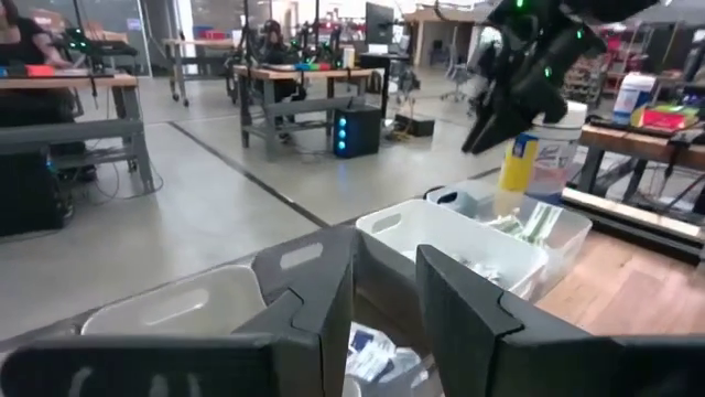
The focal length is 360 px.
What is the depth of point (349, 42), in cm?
371.8
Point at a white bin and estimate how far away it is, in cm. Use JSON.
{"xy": [414, 224], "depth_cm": 52.3}
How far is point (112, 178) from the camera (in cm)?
291.5
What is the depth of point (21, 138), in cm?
200.5
